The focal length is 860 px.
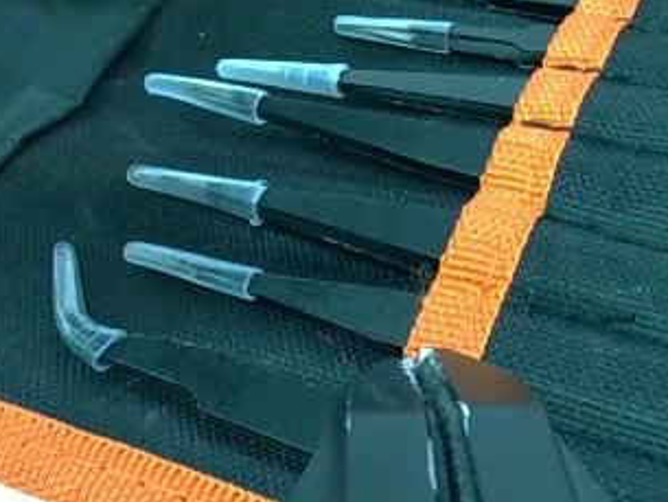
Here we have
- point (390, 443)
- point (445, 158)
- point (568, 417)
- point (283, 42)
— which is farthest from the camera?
point (283, 42)

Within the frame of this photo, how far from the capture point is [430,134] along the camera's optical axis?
0.14 meters

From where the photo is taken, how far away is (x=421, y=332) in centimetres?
11.0

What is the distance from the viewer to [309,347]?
114 millimetres

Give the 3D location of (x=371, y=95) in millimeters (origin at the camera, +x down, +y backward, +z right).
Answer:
(-26, -146, 6)

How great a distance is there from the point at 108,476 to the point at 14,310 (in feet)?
0.11

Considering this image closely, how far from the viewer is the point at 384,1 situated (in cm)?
16.8

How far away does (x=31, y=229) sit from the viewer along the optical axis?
13.8 cm

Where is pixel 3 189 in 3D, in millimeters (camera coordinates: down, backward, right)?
(-10, -146, -56)

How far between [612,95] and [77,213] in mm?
86

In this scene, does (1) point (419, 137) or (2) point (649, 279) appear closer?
(2) point (649, 279)

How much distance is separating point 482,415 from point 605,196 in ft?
0.17

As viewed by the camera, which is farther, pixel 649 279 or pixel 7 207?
pixel 7 207

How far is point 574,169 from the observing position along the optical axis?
124mm

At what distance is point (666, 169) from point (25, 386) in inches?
3.70

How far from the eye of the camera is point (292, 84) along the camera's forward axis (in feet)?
0.50

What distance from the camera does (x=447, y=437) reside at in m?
0.08
